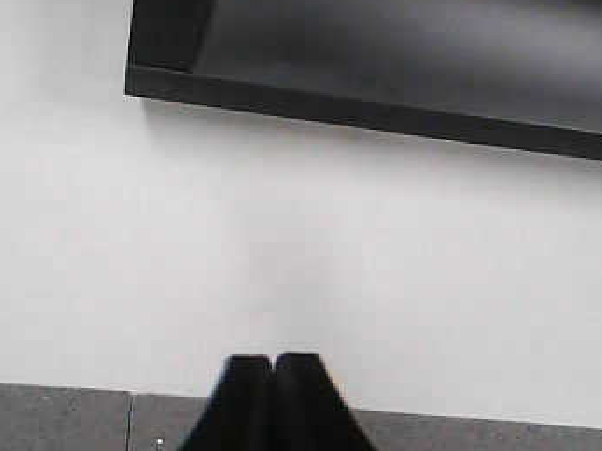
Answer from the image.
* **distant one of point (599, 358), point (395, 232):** point (599, 358)
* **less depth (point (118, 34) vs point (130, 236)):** point (118, 34)
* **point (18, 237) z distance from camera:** 23.8 in
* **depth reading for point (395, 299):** 26.5 in
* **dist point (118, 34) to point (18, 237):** 6.7 in
